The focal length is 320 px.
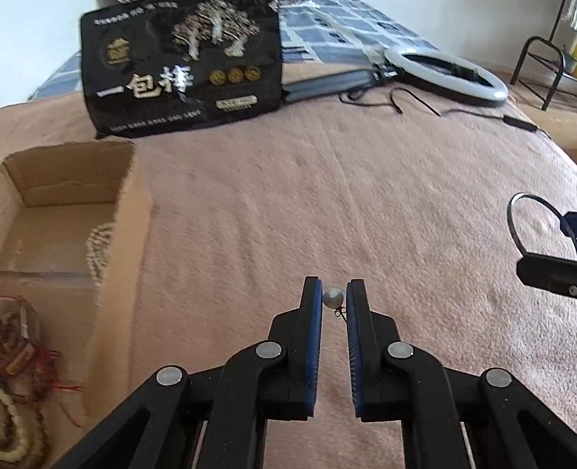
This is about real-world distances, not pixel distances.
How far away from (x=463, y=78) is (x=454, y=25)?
4.497 ft

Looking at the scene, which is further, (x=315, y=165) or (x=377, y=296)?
(x=315, y=165)

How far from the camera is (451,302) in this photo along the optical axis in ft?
0.685

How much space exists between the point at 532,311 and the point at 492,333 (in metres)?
0.051

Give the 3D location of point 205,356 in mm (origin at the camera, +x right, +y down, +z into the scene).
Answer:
(-53, 75, 183)

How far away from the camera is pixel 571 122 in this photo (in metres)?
1.250

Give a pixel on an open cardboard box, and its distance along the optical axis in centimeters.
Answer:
(122, 243), 17.9 centimeters

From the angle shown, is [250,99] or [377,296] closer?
[377,296]

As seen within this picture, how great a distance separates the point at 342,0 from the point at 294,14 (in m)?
0.467

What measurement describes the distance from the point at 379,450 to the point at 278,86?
0.367 m

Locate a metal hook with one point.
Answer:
(333, 296)

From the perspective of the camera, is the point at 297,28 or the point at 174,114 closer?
the point at 174,114

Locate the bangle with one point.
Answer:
(533, 194)

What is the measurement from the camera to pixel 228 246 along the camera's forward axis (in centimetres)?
23.9

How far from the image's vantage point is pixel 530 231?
256mm

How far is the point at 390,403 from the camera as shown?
0.215 feet

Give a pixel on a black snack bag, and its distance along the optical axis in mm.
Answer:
(182, 79), 311 mm

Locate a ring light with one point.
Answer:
[447, 74]

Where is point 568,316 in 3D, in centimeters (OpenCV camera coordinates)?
(23.8, 8.0, 19.3)

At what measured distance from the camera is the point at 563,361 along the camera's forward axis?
17.0 cm

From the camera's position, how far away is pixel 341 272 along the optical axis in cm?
22.7

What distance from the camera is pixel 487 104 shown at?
42.9 cm
